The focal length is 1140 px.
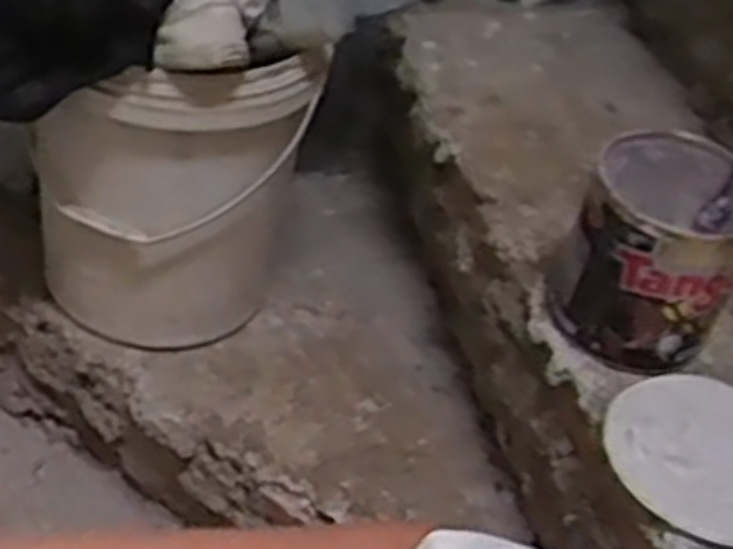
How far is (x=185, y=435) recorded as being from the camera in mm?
1131

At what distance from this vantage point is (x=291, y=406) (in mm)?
1165

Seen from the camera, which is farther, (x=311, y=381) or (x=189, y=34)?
(x=311, y=381)

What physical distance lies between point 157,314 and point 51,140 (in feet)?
0.738

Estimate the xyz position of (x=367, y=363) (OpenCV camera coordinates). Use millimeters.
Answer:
(1, 96, 1233)

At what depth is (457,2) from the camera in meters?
1.334

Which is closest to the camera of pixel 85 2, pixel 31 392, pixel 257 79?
pixel 85 2

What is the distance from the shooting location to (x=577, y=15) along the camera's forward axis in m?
1.351

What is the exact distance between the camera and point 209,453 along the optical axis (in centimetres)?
112.4

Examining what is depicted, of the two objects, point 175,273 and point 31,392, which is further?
point 31,392

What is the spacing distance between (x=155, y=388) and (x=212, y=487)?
0.121 m

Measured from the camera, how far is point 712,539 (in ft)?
2.825

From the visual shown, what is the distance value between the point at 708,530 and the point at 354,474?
37.2cm

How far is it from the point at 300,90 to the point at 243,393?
324 millimetres

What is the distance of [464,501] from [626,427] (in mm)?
253

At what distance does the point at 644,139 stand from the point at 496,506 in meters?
0.370

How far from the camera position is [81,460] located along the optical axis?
125.4 centimetres

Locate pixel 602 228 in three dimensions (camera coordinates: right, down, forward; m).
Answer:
(0.189, -0.036, 0.936)

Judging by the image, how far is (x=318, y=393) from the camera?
1179 mm

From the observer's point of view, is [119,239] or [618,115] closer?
[119,239]

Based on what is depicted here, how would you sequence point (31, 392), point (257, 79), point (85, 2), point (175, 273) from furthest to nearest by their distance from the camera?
point (31, 392)
point (175, 273)
point (257, 79)
point (85, 2)

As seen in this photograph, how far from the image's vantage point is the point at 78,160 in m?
1.064

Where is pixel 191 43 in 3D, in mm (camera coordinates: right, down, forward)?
(-145, -190, 949)
